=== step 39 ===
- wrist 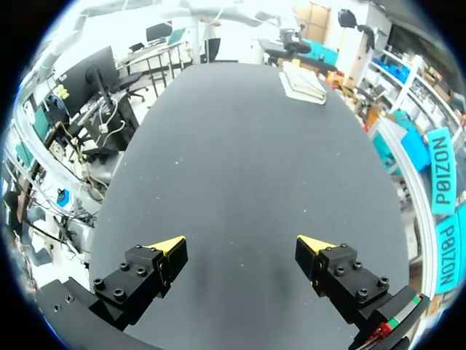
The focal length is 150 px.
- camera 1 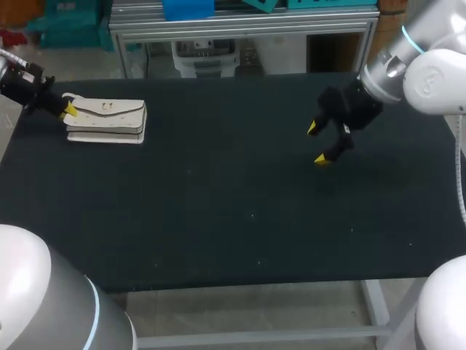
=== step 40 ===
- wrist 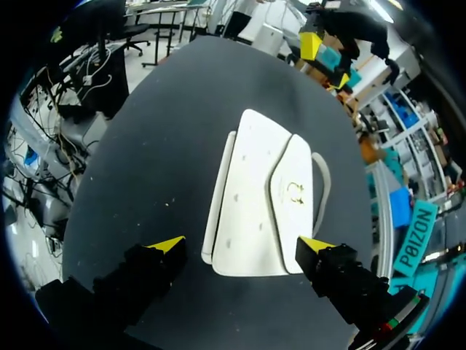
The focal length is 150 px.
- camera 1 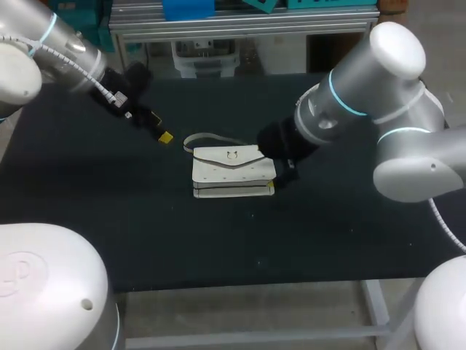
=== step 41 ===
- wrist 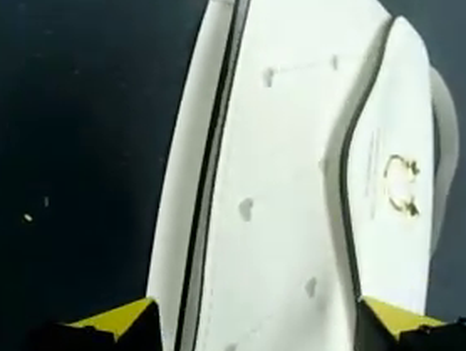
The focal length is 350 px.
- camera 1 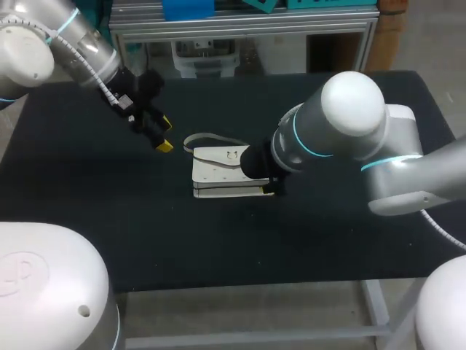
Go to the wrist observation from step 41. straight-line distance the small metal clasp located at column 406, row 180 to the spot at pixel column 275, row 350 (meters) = 0.091
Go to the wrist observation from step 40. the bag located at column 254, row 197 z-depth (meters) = 0.157
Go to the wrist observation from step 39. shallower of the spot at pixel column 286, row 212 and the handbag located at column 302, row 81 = spot at pixel column 286, row 212
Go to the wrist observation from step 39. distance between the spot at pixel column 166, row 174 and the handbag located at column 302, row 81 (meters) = 0.494
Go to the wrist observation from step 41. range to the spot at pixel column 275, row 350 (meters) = 0.109
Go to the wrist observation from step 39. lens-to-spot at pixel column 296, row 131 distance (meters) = 0.328
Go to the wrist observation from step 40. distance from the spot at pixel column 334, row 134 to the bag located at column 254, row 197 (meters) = 0.392
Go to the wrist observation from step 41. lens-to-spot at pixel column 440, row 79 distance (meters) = 0.262
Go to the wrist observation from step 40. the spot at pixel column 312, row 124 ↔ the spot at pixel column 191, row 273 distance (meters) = 0.412
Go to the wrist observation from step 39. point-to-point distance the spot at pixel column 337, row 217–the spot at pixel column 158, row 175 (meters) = 0.326
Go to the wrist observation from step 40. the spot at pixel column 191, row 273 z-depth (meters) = 0.157
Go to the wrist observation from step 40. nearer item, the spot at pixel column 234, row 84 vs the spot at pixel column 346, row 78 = spot at pixel column 346, row 78
